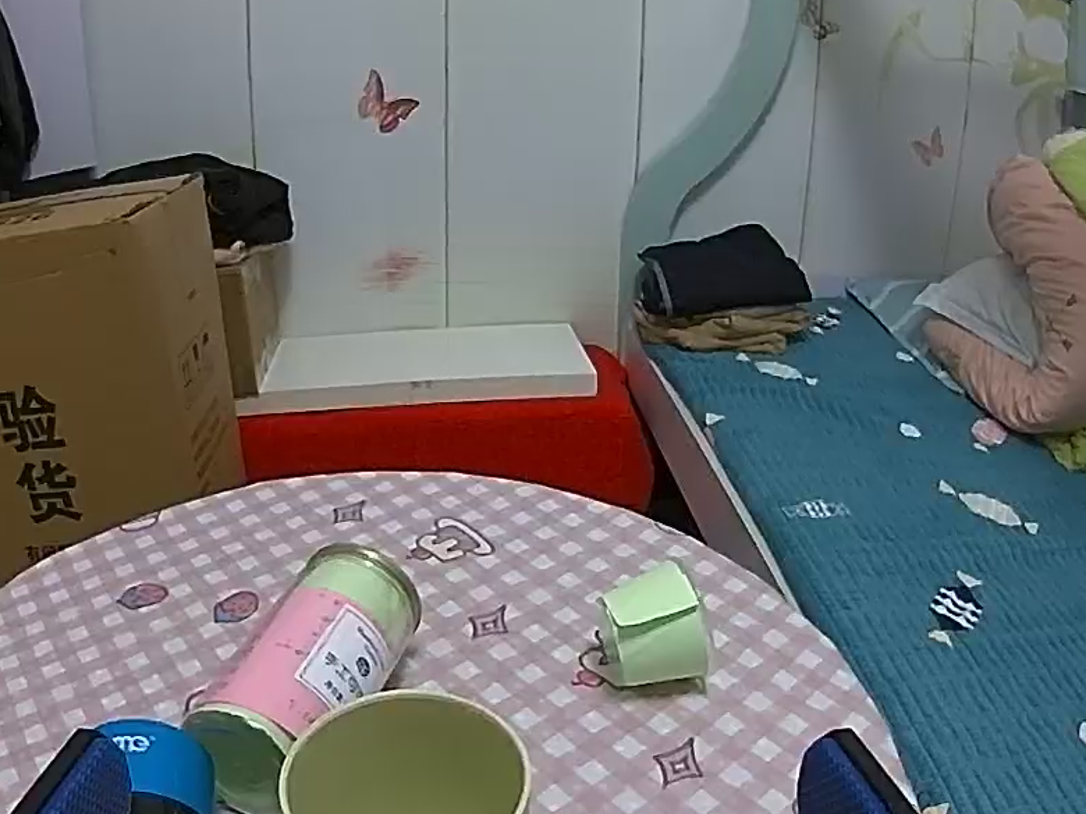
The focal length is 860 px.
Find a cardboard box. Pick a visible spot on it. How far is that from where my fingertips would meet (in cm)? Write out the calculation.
Where the fingertips would meet: at (471, 732), depth ~ 12.9 cm
Cardboard box: at (249, 281), depth ~ 152.7 cm
Forward = object depth - fingertip depth = 152.7 - 12.9 = 139.8 cm
Right of the fingertips ~ -39.9 cm
Down from the fingertips ~ -43.7 cm
Distance = sqrt(forward**2 + right**2 + down**2) = sqrt(139.8**2 + (-39.9)**2 + (-43.7)**2) = 151.8 cm
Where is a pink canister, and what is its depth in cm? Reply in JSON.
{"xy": [341, 628], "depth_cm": 39.5}
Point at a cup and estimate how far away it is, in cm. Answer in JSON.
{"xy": [404, 796], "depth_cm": 30.6}
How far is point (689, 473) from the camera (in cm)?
141.4
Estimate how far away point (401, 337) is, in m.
1.83
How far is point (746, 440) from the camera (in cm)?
130.3
